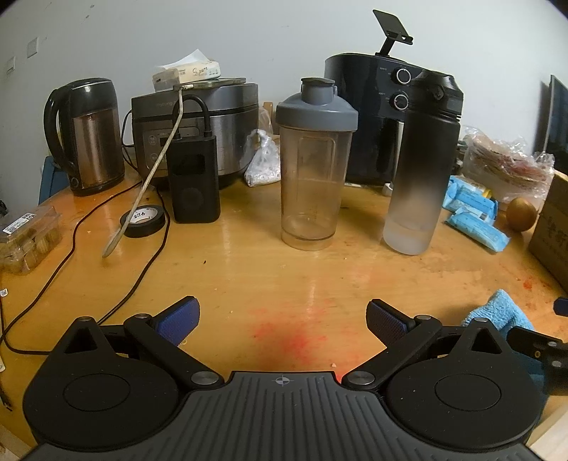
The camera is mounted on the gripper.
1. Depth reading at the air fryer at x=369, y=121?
488 mm
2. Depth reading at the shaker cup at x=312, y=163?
287 mm
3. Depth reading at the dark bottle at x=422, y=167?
281 mm
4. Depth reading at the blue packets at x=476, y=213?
439 mm
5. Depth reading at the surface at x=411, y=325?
95 mm
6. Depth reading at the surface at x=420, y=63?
759 mm
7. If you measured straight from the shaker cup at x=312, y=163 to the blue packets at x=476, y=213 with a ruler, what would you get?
400 mm
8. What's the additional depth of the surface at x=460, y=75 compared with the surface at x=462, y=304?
502 mm
